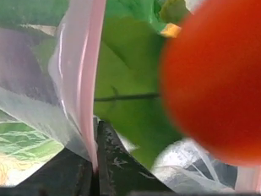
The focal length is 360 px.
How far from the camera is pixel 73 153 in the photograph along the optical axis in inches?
4.14

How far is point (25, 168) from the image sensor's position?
1.286 feet

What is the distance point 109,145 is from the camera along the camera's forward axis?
0.114 metres

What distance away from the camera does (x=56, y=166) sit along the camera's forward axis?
0.310ft

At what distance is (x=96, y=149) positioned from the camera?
111 millimetres

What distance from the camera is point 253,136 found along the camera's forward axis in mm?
91

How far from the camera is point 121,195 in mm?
77

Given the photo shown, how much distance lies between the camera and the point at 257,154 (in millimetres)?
94
